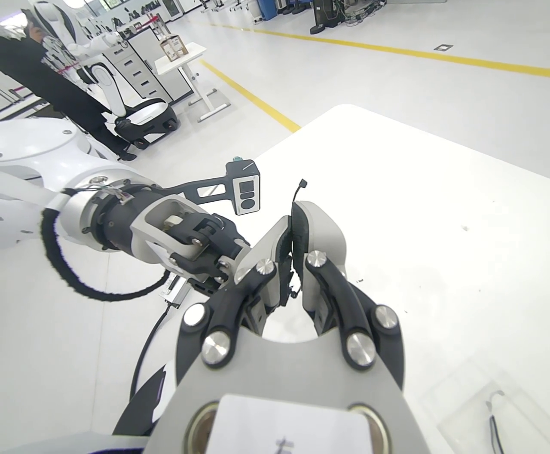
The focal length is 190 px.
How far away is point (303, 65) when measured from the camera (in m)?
2.638

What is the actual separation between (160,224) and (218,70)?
4489 millimetres

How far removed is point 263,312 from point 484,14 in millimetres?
3542

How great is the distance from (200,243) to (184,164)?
7.668 feet

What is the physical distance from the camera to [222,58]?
12.544 feet

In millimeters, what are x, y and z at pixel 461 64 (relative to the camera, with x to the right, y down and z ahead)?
(1485, -1293, 1674)

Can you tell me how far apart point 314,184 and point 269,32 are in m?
4.976

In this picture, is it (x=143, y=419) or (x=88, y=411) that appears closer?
(x=143, y=419)

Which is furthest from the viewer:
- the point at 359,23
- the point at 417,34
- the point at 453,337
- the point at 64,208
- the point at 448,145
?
the point at 359,23

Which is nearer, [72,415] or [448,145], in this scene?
[448,145]

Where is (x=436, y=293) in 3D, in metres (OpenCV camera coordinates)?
(0.228, 0.128, 0.300)

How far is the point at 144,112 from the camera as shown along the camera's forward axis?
243.4 cm

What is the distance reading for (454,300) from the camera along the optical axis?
290 mm

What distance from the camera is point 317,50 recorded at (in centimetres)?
276.4

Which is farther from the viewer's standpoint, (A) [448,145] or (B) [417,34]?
(B) [417,34]

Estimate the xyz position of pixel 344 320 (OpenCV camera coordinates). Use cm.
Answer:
(1.8, 3.6, 6.4)

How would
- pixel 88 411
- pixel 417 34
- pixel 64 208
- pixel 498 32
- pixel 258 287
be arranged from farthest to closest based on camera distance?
pixel 417 34 > pixel 498 32 > pixel 88 411 > pixel 64 208 > pixel 258 287

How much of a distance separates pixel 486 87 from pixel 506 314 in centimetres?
200.3

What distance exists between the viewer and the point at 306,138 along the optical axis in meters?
0.616

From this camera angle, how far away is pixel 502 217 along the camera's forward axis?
0.331m

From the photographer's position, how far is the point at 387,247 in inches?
14.16

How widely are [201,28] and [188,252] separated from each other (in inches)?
285.26

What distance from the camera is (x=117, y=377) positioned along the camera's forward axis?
107.2cm
